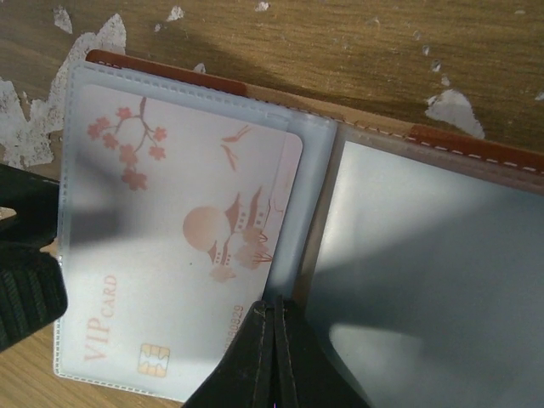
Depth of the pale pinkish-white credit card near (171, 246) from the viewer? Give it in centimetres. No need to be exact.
About 9 cm from the camera.

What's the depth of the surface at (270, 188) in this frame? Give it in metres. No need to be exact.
Looks like 0.08 m.

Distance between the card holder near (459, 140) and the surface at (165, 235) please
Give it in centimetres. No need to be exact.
It comes to 7 cm.

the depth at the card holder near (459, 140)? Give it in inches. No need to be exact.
About 3 in.

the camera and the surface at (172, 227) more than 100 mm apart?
no

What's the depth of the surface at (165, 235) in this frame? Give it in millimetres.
Roughly 87 mm.

